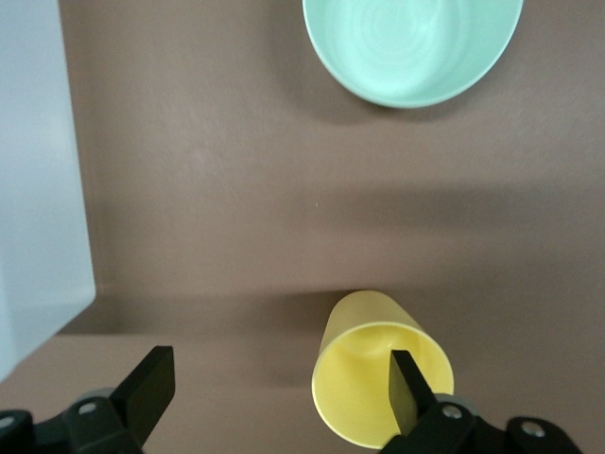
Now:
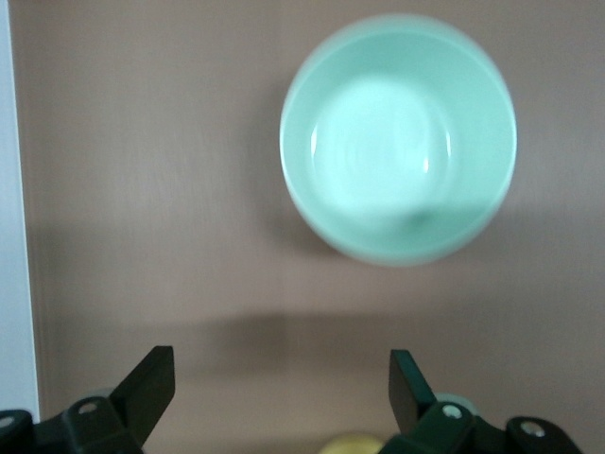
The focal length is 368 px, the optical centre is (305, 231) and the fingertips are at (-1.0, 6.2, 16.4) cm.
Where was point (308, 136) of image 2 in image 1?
[327, 3]
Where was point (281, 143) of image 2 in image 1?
[303, 5]
